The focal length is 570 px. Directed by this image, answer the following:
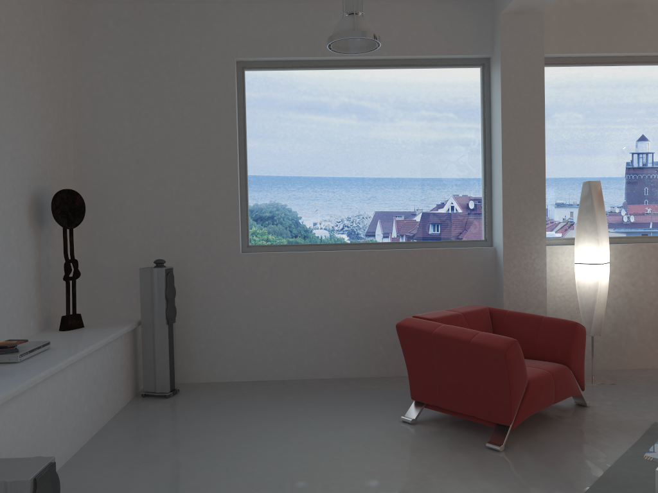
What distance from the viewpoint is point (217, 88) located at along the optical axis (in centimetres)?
524

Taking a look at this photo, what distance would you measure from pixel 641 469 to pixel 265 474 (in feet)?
7.03

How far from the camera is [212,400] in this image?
475cm

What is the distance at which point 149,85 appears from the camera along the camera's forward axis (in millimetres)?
5223

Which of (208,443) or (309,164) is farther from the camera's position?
(309,164)

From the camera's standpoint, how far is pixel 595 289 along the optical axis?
495 cm

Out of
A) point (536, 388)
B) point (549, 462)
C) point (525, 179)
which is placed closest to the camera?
point (549, 462)

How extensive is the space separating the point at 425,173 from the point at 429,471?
2973 mm

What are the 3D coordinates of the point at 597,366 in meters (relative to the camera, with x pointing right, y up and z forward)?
(2.57, -1.15, 5.45)

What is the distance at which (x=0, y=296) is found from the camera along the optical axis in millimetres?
3940

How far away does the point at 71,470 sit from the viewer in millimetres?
3423

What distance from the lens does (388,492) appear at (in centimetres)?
305

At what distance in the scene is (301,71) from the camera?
5390mm

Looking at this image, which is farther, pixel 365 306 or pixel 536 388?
pixel 365 306

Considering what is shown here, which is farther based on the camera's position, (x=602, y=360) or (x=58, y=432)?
(x=602, y=360)

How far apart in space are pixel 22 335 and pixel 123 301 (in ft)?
3.67

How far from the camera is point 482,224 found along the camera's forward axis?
5.50 metres

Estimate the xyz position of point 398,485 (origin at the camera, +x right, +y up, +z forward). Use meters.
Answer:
(0.38, -1.31, 3.12)

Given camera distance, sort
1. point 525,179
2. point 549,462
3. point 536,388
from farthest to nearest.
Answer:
point 525,179 → point 536,388 → point 549,462

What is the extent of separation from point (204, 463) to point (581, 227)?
369cm

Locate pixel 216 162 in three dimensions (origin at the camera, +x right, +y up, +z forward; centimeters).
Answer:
(-104, 77, 527)

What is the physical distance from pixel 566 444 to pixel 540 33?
3539mm

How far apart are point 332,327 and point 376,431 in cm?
152
